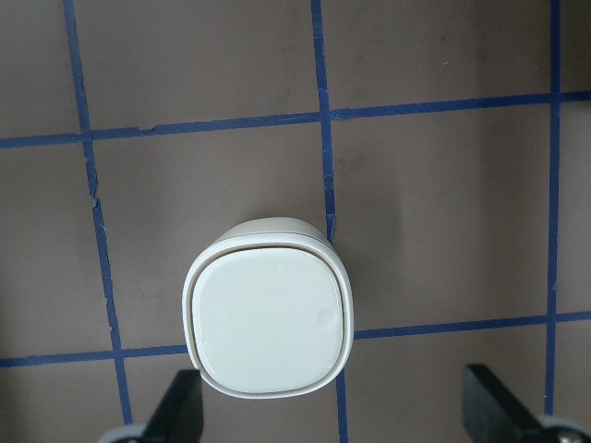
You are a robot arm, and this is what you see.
- Is the surface at column 178, row 237 out past 20 cm from the camera?
- yep
- Estimate how far the surface at column 178, row 237 lies from the surface at column 328, row 98 in the physical scene. Measure in cm.
- 21.1 cm
- Tell me the distance from the camera to the surface at column 270, row 158. Measure in cm.
- 43.7 cm
